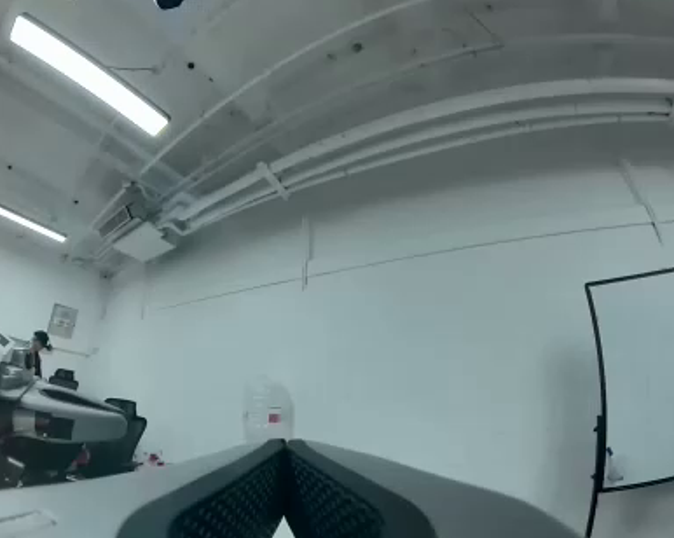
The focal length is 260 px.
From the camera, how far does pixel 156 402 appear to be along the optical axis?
2226mm

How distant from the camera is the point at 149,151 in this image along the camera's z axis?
2354mm

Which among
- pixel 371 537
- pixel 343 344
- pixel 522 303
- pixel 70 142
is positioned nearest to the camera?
pixel 371 537

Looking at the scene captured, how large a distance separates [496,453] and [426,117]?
184.6cm

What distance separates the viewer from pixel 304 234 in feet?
7.372

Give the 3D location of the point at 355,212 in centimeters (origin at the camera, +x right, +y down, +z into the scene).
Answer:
(15.1, -45.6, 215.4)

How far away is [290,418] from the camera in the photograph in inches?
63.03

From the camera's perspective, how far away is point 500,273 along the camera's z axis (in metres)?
1.492

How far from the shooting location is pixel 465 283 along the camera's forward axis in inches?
61.20

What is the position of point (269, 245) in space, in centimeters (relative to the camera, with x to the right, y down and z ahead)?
(-61.8, -22.9, 241.3)

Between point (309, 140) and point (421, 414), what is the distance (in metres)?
2.573

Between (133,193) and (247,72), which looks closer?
(247,72)

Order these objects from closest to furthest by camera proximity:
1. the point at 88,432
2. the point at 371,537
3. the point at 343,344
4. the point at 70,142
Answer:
the point at 371,537, the point at 88,432, the point at 343,344, the point at 70,142

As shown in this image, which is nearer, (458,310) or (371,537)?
(371,537)

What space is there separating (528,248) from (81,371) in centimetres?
620.9

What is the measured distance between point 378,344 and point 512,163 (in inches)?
63.00

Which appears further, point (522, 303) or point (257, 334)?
point (257, 334)

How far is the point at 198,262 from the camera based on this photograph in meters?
2.843

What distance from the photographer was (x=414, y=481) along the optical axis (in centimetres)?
6.7

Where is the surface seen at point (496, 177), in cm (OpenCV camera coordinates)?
(112.6, -65.8, 176.8)

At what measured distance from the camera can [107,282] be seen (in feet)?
13.229

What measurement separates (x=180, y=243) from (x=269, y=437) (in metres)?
2.921

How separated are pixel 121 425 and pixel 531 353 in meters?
1.668
